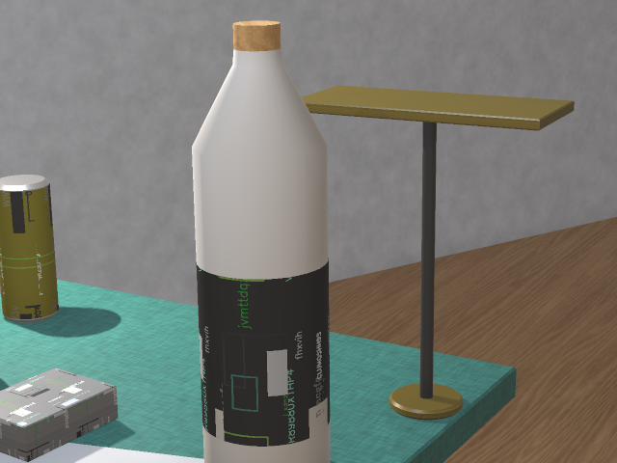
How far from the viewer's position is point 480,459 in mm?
2673

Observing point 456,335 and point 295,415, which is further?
point 456,335

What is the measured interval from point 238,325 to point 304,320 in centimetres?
4.3

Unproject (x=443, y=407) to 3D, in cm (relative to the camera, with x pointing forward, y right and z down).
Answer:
(95.1, 10.4, 13.5)

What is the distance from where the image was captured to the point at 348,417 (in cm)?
95.5

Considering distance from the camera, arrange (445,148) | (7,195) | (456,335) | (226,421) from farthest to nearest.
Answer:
1. (445,148)
2. (456,335)
3. (7,195)
4. (226,421)

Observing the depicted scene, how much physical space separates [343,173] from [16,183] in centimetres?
271.3

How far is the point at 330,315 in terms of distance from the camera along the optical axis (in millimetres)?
3584

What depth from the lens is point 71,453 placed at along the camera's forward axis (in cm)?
89.8

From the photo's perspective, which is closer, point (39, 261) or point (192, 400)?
point (192, 400)

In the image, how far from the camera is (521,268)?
4000 mm

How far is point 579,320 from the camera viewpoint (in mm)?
3515

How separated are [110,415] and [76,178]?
243.1 cm

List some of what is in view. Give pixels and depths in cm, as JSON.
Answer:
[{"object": "bottle", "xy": [262, 263], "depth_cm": 77.9}, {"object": "can", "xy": [27, 250], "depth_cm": 115.2}]

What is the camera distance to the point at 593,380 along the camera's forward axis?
10.140 feet

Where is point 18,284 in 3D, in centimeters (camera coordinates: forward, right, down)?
(116.0, -27.2, 4.9)

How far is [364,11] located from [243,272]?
3.047m

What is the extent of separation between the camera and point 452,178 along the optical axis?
409.3 cm
